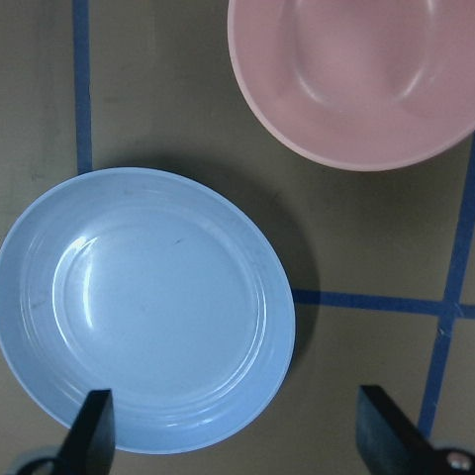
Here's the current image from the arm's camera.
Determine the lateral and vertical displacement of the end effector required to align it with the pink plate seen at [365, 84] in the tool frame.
right 81 millimeters, up 135 millimeters

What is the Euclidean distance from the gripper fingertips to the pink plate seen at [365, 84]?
192 millimeters

